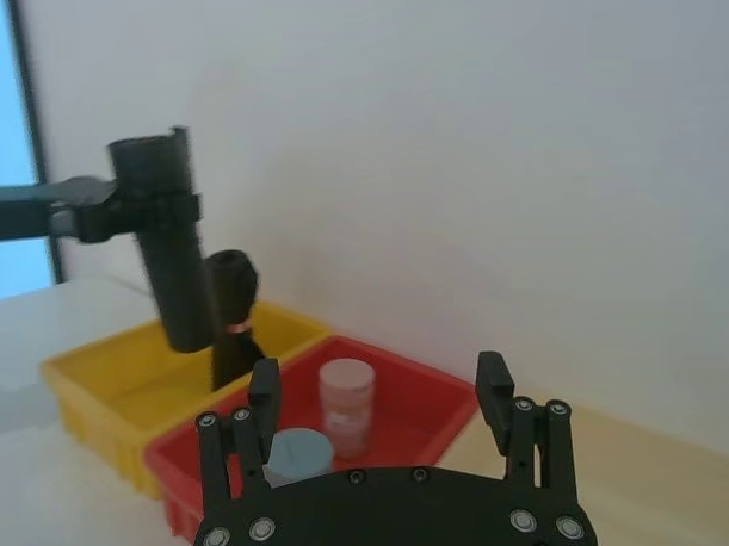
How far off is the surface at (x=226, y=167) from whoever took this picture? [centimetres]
Approximately 57.2 centimetres.
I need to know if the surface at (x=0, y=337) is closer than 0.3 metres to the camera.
no
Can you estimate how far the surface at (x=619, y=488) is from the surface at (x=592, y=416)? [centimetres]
approx 6.3 centimetres
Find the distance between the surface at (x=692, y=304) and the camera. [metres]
About 0.346 metres.
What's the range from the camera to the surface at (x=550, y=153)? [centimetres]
That's 37.2 centimetres.
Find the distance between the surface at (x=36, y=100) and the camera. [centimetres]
Roughly 78.5 centimetres.
